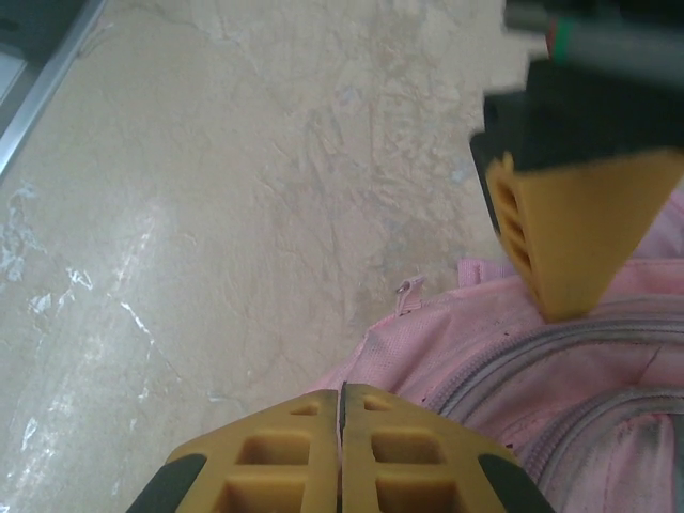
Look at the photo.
Of the point at (529, 340) and the point at (130, 70), the shallower in depth is the point at (529, 340).
Comparing how far the point at (308, 20) and the point at (189, 246) are from the camera, the nearer is the point at (189, 246).
Of the point at (84, 148) and the point at (522, 393), the more distant from the viewpoint is the point at (84, 148).
